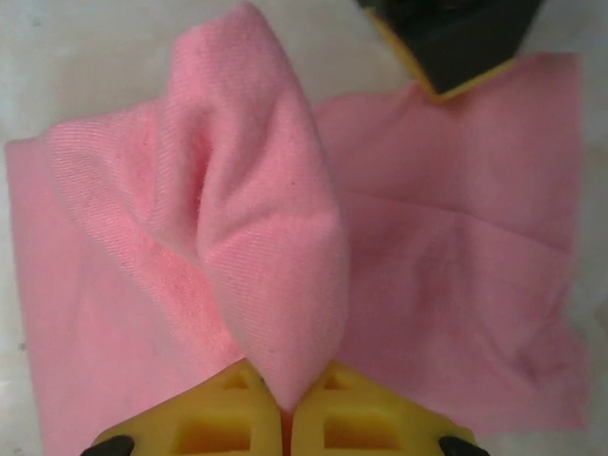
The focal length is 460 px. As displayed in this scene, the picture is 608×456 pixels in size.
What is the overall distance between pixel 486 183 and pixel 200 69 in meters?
0.20

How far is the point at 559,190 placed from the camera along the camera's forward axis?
244 mm

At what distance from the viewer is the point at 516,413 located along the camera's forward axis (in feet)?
0.82

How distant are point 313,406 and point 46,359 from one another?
0.572 feet

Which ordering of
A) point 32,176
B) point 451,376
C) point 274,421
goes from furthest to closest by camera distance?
point 451,376 > point 32,176 > point 274,421

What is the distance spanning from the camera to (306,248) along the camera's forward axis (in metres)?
0.08

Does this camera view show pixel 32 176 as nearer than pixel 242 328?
No

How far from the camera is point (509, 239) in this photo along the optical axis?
24.1 centimetres

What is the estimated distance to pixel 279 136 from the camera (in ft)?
0.26

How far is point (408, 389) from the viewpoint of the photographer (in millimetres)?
237

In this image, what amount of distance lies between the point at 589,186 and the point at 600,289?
5.6 cm

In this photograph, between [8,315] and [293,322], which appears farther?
[8,315]

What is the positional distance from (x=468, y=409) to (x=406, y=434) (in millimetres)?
204

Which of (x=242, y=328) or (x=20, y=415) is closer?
(x=242, y=328)

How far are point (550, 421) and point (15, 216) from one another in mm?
286

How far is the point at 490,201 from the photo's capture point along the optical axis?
23.7 cm

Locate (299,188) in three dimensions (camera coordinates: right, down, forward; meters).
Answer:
(-0.001, -0.007, 0.078)

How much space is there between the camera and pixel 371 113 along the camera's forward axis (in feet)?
0.73

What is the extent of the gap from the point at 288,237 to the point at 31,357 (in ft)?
0.59

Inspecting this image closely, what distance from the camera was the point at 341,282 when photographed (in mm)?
84

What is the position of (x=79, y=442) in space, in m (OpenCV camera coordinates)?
(-0.099, 0.095, 0.202)

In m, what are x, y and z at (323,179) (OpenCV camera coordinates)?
(0.003, -0.009, 0.080)

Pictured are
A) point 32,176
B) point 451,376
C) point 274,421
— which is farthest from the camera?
point 451,376
